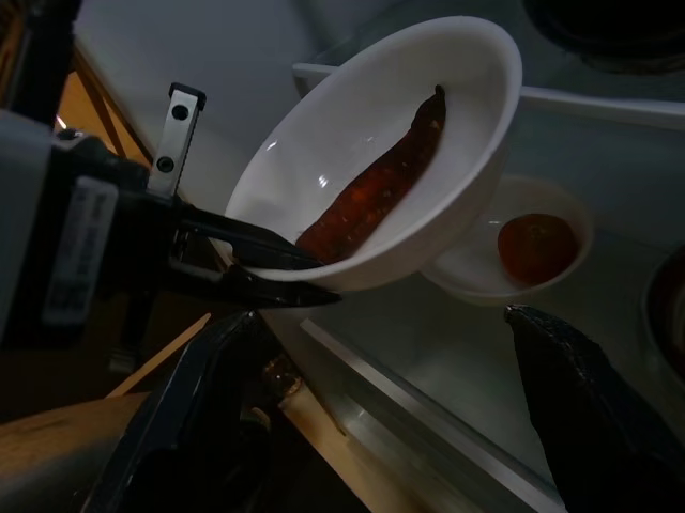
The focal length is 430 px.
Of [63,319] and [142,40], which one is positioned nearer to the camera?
[63,319]

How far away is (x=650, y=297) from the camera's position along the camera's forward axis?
31.1cm

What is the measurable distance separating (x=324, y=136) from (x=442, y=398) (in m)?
0.261

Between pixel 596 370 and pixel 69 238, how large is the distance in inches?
4.57

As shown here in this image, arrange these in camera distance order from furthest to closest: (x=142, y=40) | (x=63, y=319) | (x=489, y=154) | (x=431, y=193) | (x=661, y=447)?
(x=142, y=40), (x=431, y=193), (x=489, y=154), (x=63, y=319), (x=661, y=447)

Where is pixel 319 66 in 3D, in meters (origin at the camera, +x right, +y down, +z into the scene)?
(-0.020, -0.159, 0.371)

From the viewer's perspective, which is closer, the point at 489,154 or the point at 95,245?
the point at 95,245

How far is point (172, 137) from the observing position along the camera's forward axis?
0.168 m

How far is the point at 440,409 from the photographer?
0.378 metres

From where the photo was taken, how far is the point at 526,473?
0.305 meters

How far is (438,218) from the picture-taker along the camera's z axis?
0.478 feet

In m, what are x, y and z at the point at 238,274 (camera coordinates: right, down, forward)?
(-0.043, 0.009, 0.177)

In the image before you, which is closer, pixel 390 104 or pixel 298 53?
pixel 390 104

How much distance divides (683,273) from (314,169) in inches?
11.19

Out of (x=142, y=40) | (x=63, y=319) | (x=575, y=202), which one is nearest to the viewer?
(x=63, y=319)

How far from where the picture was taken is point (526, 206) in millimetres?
464

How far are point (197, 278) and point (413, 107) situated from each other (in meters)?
0.156

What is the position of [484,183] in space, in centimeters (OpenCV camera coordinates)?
(4.9, -2.4, 15.1)

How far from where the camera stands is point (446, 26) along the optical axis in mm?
207

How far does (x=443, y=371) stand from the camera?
1.354 ft

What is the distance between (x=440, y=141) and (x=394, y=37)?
6.3 centimetres

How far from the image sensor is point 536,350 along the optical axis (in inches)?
3.56

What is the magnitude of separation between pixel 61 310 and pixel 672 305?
370 millimetres
